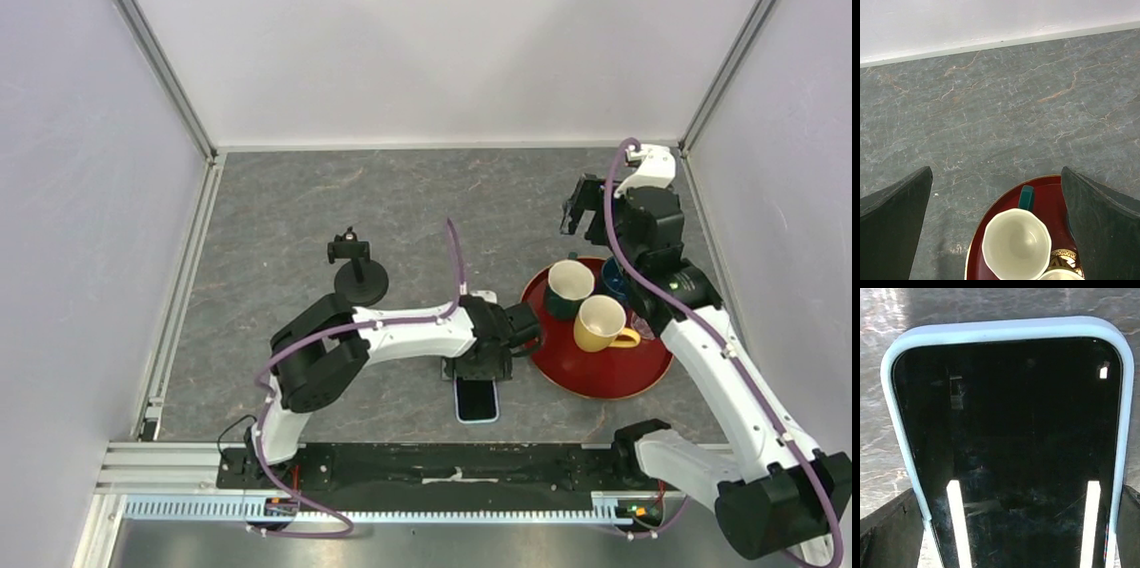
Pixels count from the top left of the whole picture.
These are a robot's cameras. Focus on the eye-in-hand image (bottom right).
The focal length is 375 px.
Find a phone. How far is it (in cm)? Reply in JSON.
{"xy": [1010, 478], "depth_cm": 13.1}
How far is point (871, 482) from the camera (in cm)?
14.7
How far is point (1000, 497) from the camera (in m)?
0.136
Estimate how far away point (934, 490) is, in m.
0.134
